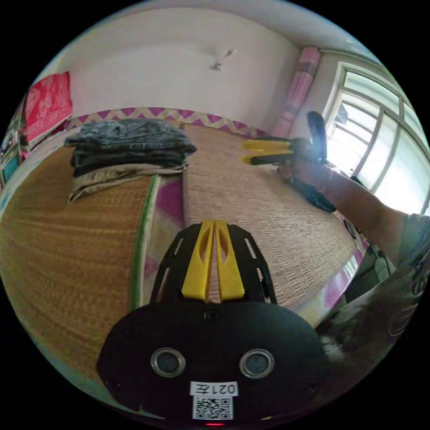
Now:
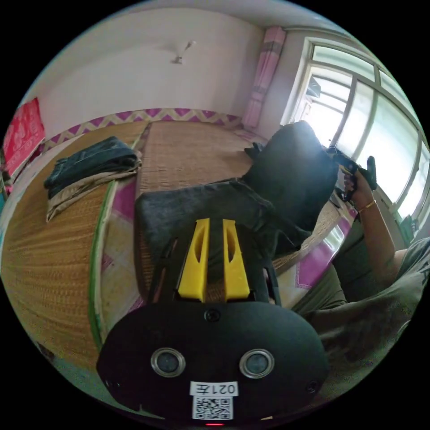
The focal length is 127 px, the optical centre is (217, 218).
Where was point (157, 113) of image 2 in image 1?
[190, 115]
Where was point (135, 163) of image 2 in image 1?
[184, 161]
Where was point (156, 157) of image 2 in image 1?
[198, 160]
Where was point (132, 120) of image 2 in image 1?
[164, 118]
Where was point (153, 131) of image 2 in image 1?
[188, 133]
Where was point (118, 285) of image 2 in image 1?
hidden
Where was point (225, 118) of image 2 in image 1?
[253, 132]
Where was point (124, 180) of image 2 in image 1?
[167, 177]
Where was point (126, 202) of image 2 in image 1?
[172, 202]
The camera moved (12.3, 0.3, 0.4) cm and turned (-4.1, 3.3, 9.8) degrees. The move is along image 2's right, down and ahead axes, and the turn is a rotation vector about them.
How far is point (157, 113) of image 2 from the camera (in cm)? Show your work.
In image 1: (190, 115)
Lens distortion: too large to triangulate
Depth ≈ 133.5 cm
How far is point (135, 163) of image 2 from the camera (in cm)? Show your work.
In image 1: (184, 161)
Lens distortion: too large to triangulate
Depth ≈ 38.8 cm
